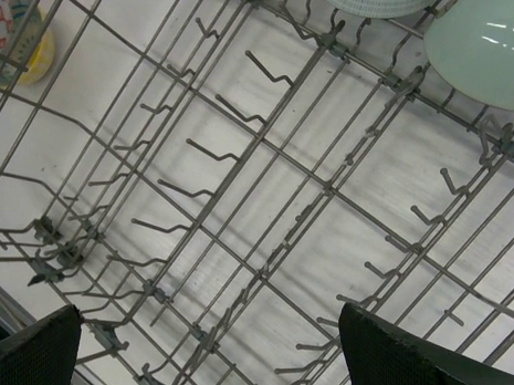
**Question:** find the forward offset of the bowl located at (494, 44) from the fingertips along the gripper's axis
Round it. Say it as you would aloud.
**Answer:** Twenty-one centimetres

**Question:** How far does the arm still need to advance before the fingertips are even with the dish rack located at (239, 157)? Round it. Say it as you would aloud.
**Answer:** Twenty-nine centimetres

